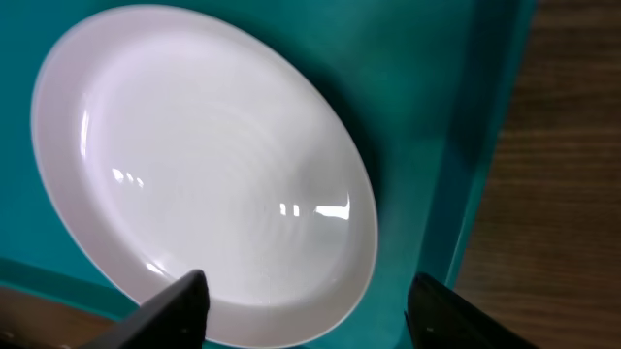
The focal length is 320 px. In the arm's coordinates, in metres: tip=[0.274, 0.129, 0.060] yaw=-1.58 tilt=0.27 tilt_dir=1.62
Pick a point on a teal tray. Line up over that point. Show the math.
Teal tray: pixel (408, 62)
Going straight down, the gripper lands at: (343, 193)
Offset right in the image ≈ 0.021 m
Offset up in the image ≈ 0.059 m
Image right, in the arm's axes = (cos(yaw), sin(yaw)) = (cos(-1.58), sin(-1.58)) = (-0.009, -1.000)
Image up, in the arm's axes = (-sin(yaw), cos(yaw)) = (1.000, -0.009)
Move = offset right × image right + offset up × image up = 0.021 × (-0.009, -1.000) + 0.059 × (1.000, -0.009) = (0.059, -0.022) m
Target = tip + move = (0.274, 0.129) + (0.059, -0.022) = (0.333, 0.107) m
Distance to move = √(0.059² + (-0.022)²) = 0.063 m
Lined up before the move (within 0.02 m)? 0.063 ≥ 0.02, so no
